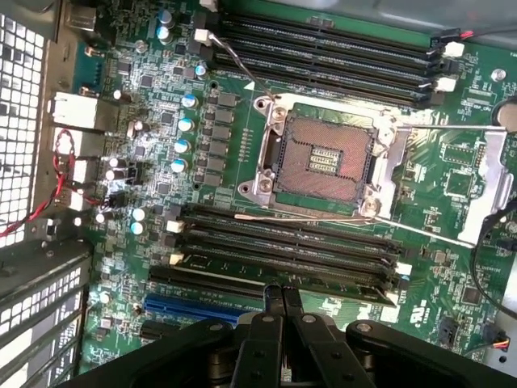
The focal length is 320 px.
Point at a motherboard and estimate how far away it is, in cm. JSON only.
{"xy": [212, 166], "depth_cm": 20.3}
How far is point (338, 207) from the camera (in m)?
0.210
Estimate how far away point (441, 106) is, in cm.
20.2
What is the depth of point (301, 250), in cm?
21.3
